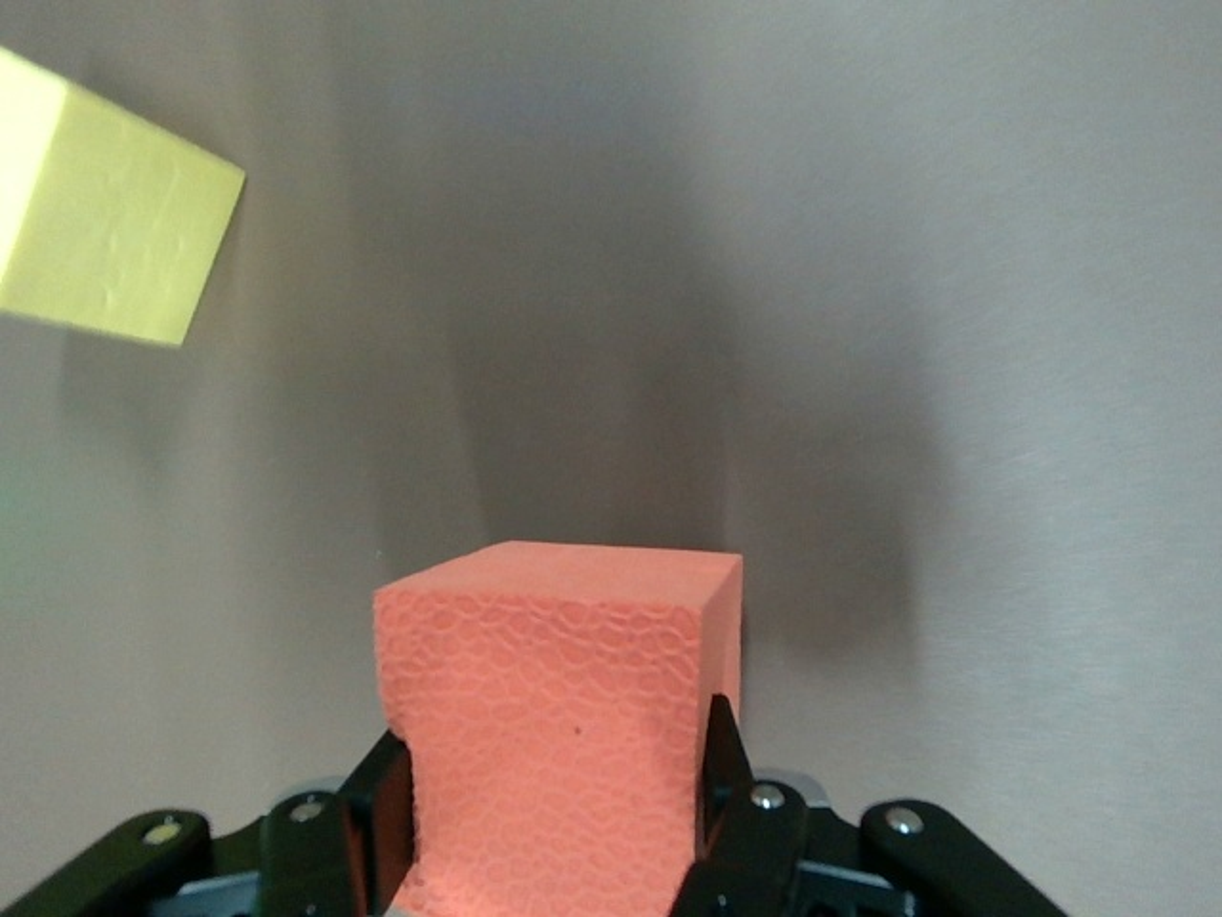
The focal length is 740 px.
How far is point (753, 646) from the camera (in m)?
0.190
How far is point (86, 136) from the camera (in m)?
0.200
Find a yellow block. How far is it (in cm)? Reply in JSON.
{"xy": [107, 230], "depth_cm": 21.5}
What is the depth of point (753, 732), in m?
0.190
